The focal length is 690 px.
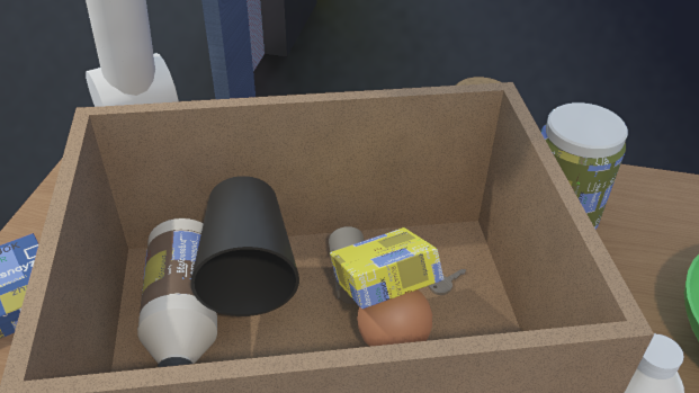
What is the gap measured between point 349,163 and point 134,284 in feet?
0.80

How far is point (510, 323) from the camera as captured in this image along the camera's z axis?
649 millimetres

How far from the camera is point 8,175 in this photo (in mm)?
1810

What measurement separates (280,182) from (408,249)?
0.538 ft

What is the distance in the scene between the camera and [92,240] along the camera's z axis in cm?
58.1

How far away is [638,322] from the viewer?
0.44 meters

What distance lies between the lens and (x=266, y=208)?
0.60m

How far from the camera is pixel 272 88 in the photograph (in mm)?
2142

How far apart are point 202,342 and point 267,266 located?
9.3 centimetres

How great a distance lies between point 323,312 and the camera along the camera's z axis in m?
0.66

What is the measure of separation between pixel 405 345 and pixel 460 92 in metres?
0.30

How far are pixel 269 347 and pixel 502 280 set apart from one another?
241 millimetres

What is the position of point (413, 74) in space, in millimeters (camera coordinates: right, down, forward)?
(205, -387, 2214)

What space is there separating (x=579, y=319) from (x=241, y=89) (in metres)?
1.57

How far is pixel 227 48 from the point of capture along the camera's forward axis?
5.937ft

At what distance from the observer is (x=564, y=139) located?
2.191ft

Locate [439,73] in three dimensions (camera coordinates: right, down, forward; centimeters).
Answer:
(28.9, -39.2, 222.2)

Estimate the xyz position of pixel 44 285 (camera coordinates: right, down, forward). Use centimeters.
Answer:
(-20.3, 5.9, 45.7)
